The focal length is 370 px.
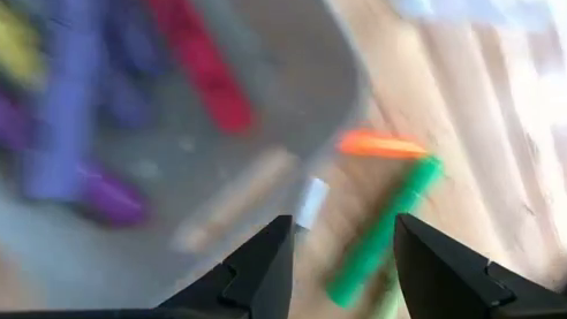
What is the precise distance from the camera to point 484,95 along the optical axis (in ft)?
0.89

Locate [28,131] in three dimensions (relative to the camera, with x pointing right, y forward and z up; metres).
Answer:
(-0.103, 0.160, 0.011)

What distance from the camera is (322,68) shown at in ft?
0.52

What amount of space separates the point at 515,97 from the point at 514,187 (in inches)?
3.27

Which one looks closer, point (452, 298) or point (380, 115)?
point (452, 298)

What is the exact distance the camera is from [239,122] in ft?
0.62

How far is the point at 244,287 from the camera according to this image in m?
0.07

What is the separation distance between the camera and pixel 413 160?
0.850ft

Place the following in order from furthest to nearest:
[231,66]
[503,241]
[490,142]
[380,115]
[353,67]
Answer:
1. [503,241]
2. [490,142]
3. [380,115]
4. [231,66]
5. [353,67]

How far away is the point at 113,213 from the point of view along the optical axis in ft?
0.59

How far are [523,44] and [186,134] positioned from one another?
0.843 ft

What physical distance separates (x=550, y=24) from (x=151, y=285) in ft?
1.11

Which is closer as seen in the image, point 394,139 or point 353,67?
point 353,67

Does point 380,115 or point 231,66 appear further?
point 380,115

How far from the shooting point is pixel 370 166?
0.25 meters

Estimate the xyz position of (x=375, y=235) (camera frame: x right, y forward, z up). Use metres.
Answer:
(0.064, 0.254, -0.053)

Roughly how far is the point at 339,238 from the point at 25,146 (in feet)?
0.60

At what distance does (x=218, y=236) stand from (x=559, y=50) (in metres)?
0.30

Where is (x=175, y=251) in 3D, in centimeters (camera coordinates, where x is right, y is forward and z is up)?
(-6.0, 21.4, -5.2)

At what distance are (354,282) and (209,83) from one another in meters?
0.16

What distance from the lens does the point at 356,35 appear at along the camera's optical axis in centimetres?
22.2

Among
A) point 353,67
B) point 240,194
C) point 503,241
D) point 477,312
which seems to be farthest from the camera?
point 503,241

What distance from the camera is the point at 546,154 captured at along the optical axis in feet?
1.05
